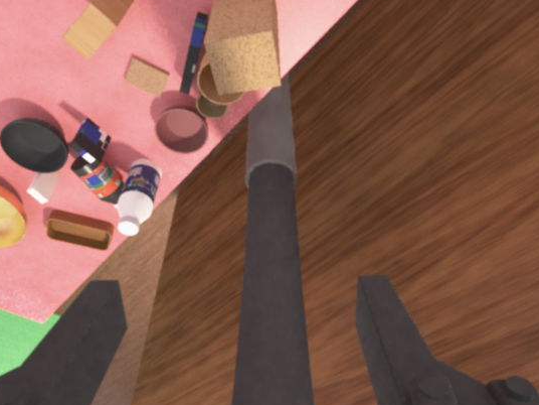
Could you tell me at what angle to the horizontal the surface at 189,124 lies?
Roughly 0 deg.
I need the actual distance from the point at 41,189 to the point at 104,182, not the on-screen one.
Roughly 10.1 centimeters.
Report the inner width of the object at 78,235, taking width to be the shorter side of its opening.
Roughly 5.7 centimeters.
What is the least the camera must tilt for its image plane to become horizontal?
Roughly 43 deg.
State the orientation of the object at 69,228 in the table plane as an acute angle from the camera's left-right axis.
Roughly 21 deg.
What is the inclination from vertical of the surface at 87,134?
Roughly 0 deg.
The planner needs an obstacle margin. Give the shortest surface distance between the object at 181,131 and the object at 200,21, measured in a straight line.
Roughly 2.9 centimeters.
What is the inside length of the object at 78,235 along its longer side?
Roughly 11.2 centimeters.
